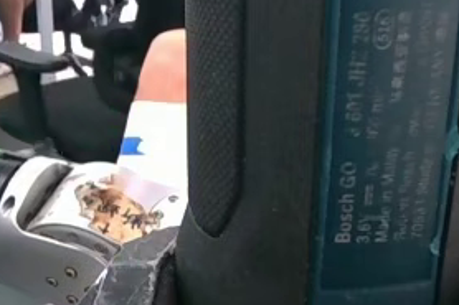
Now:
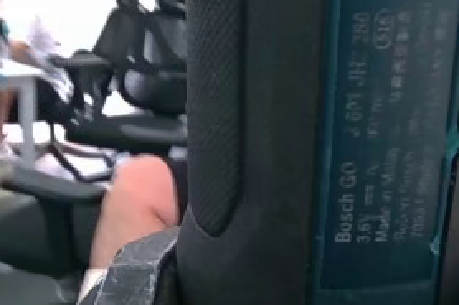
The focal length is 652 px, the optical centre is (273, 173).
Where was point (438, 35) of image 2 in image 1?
on the gripper
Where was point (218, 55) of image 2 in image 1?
on the gripper
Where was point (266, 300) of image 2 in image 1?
on the gripper
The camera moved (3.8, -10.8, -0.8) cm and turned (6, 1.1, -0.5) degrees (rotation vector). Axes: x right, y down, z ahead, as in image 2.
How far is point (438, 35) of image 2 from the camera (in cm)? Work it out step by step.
In image 1: it moves with the camera, so can't triangulate
Depth: about 6.1 cm
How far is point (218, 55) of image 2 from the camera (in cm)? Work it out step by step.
In image 1: it moves with the camera, so can't triangulate
Depth: about 6.4 cm
